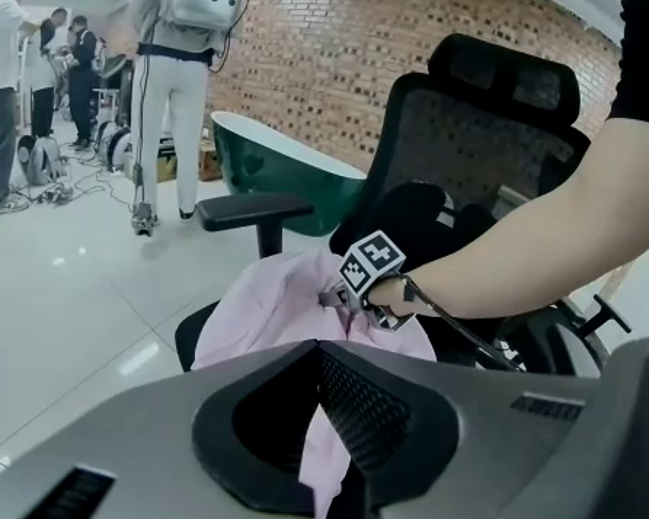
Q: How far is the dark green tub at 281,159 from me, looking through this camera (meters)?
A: about 1.27 meters
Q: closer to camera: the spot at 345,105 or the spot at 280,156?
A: the spot at 280,156
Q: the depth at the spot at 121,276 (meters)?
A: about 0.87 meters
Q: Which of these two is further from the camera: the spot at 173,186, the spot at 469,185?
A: the spot at 173,186
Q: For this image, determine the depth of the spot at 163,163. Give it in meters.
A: about 1.55 meters
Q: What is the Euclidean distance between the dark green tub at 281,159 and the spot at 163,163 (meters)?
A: about 1.21 meters
